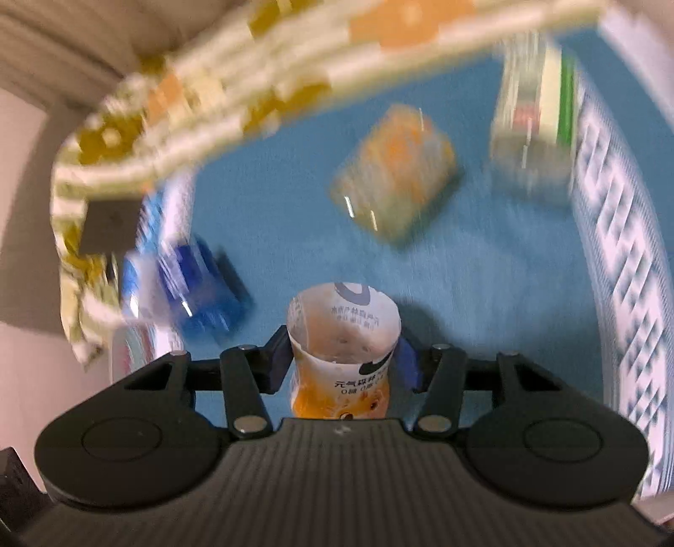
I need to know: is the spot at pixel (219, 119) over 10 inches from the camera? Return JSON.

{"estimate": true}

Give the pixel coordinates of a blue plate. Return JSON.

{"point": null}

How far into the scene is the orange cup at (343, 337), counting from the camera? In inches, please. Return JSON.

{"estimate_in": 5.8}

